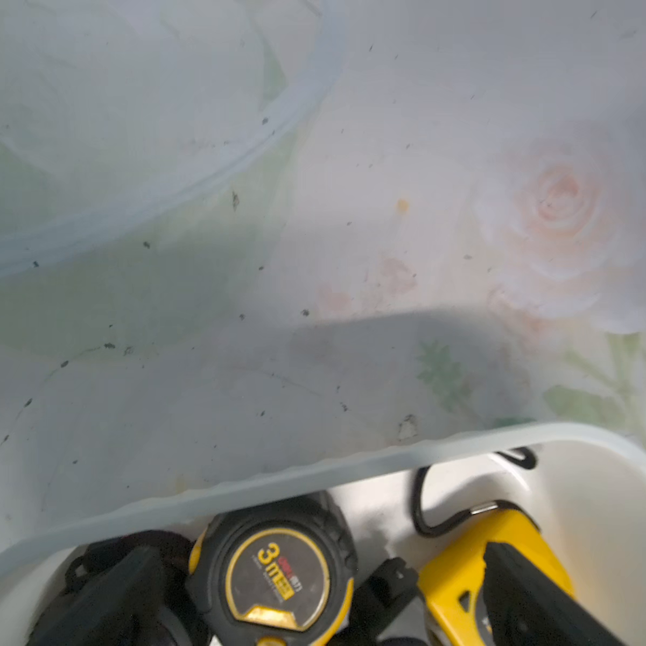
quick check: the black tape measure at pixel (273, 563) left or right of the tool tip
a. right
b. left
b
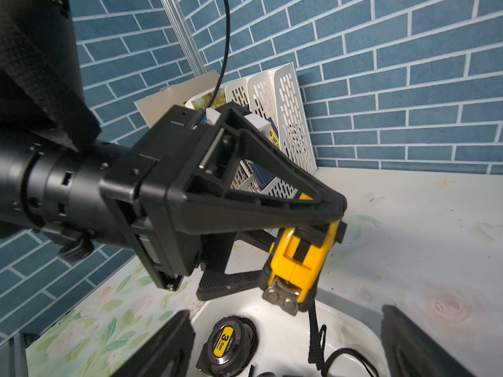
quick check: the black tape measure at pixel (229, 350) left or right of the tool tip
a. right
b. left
b
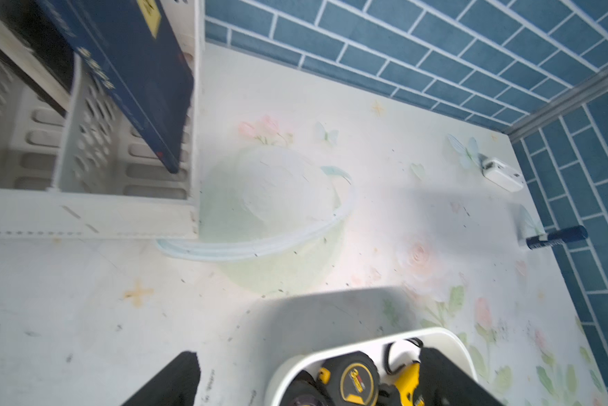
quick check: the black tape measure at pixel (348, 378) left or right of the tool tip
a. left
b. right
b
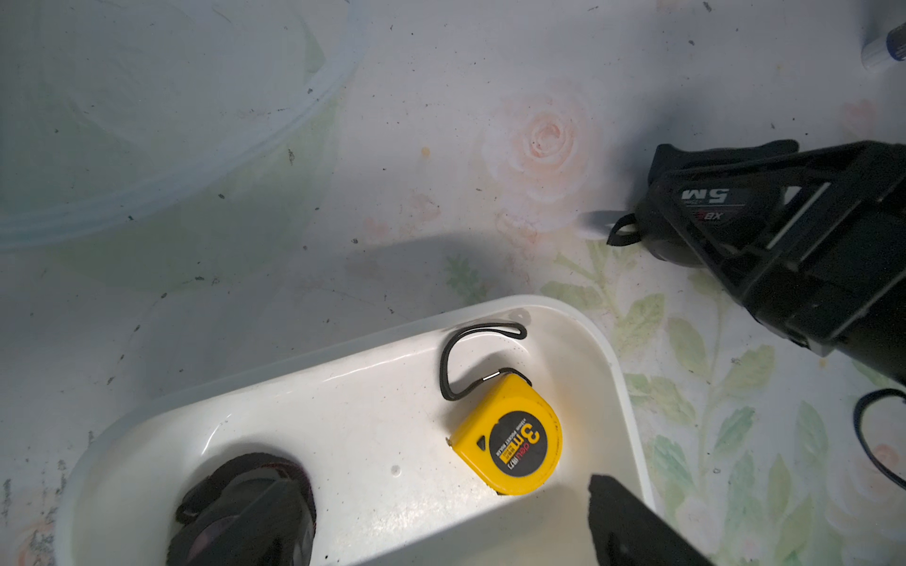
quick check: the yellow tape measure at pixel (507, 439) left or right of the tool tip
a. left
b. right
b
